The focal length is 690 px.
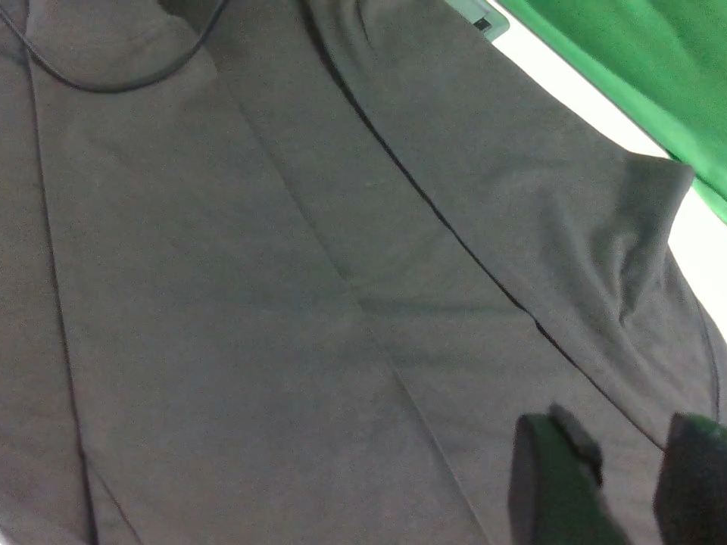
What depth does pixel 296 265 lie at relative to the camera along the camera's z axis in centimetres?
43.5

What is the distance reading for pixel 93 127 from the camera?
17.39 inches

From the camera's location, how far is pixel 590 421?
43.7 cm

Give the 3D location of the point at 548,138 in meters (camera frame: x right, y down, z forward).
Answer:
(0.147, -0.107, 0.551)

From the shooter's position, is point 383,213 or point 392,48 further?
point 392,48

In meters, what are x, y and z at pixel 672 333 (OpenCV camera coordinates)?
(0.219, 0.043, 0.488)

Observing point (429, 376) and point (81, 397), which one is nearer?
point (81, 397)

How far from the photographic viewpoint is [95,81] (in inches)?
18.06

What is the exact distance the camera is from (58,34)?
0.469 metres

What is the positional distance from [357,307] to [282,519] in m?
0.136

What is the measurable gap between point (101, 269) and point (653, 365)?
14.27 inches

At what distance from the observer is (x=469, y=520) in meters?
0.385

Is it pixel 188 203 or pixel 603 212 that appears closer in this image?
pixel 188 203

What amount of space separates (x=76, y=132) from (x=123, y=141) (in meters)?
0.028

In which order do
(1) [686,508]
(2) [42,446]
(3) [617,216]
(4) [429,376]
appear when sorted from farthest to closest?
(3) [617,216]
(4) [429,376]
(2) [42,446]
(1) [686,508]

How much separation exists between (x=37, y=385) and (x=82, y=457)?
45mm

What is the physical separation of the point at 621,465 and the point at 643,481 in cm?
1.6

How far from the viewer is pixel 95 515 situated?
1.102 feet

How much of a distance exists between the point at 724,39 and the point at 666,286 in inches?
7.55

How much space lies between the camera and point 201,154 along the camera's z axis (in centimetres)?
45.5

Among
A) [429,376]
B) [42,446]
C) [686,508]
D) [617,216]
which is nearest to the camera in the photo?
[686,508]

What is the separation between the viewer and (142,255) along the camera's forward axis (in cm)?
41.0

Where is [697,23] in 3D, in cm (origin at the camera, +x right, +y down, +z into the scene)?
(25.3, -18.9, 52.7)
